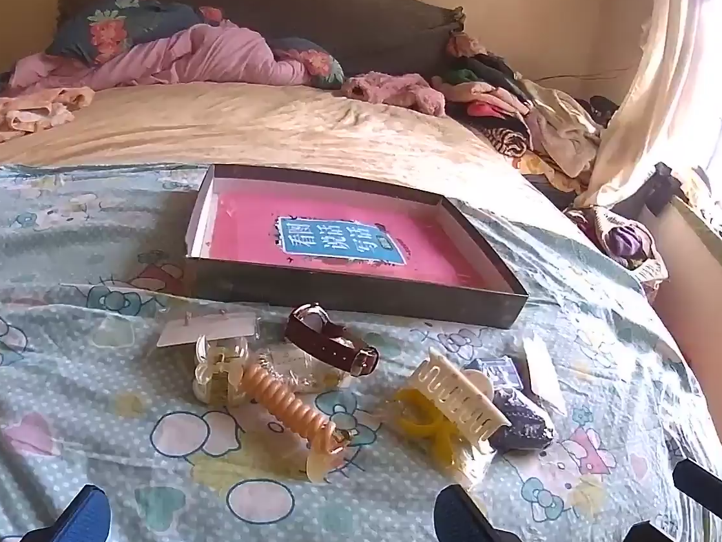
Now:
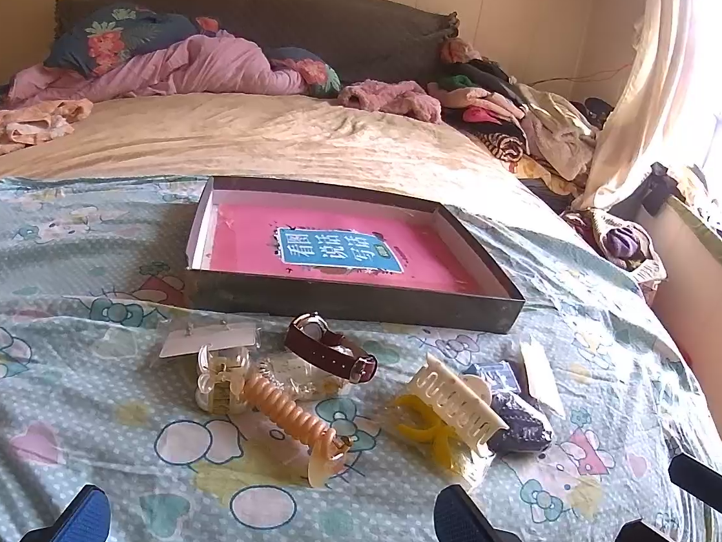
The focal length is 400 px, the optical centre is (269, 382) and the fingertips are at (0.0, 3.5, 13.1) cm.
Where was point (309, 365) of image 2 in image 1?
[309, 357]
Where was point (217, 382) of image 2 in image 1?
[215, 372]
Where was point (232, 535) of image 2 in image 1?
[229, 530]
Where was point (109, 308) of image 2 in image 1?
[106, 296]
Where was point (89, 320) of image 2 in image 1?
[86, 308]
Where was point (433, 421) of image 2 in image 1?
[435, 416]
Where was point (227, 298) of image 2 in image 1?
[227, 287]
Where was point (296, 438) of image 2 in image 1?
[295, 431]
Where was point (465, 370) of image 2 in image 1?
[468, 365]
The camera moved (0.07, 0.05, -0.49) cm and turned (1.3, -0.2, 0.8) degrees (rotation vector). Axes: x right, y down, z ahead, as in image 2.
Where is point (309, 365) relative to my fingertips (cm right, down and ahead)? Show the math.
Match in image 1: (309, 357)
Lens distortion: small
Without the rotation = (309, 357) rotated by (-1.3, 0.2, -0.8) degrees = (310, 366)
Shift in x = 310 - 309 = 1 px, too small to triangulate
Depth by eye ~ 25.7 cm
Right of the camera = (x - centre x) * depth / focal length = (309 - 269) * 25.7 / 400 = 2.6 cm
Down from the camera = (y - centre y) * depth / focal length = (365 - 382) * 25.7 / 400 = -1.1 cm
Offset = (right, down, depth) - fingertips = (2.6, -1.1, 25.7) - (0.0, 3.5, 13.1) = (2.6, -4.6, 12.6) cm
Would closing now pinch that exact spot? no
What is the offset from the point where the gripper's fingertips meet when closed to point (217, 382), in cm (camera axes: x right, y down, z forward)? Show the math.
Match in image 1: (215, 372)
Lens distortion: small
Without the rotation = (215, 372) rotated by (-1.3, 0.2, -0.8) degrees = (216, 382)
Shift in x = 216 - 217 = -1 px, too small to triangulate
Depth by eye ~ 24.2 cm
Right of the camera = (x - centre x) * depth / focal length = (217 - 269) * 24.2 / 400 = -3.1 cm
Down from the camera = (y - centre y) * depth / focal length = (382 - 382) * 24.2 / 400 = 0.0 cm
Offset = (right, down, depth) - fingertips = (-3.1, 0.0, 24.2) - (0.0, 3.5, 13.1) = (-3.1, -3.5, 11.1) cm
Would closing now pinch that exact spot? no
